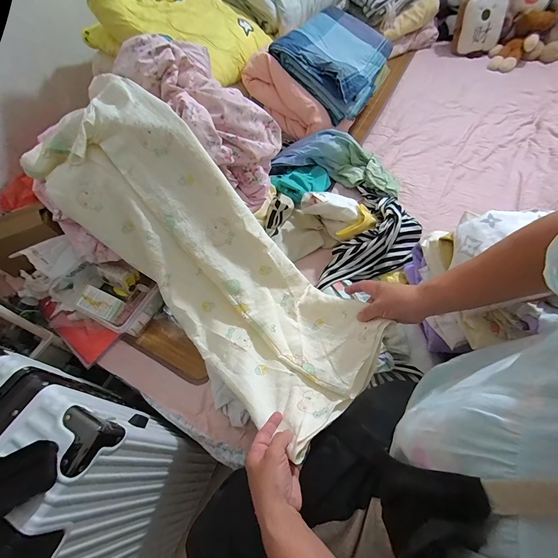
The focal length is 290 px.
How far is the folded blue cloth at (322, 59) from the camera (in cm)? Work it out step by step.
Edges: (290, 31), (361, 111)
Physical size ~ 31.8 cm
Size in the image = sqrt((361 - 290)**2 + (111 - 31)**2) = 107 px
Depth = focal length * physical size / size in the image = 290 * 31.8 / 107 = 86.2 cm
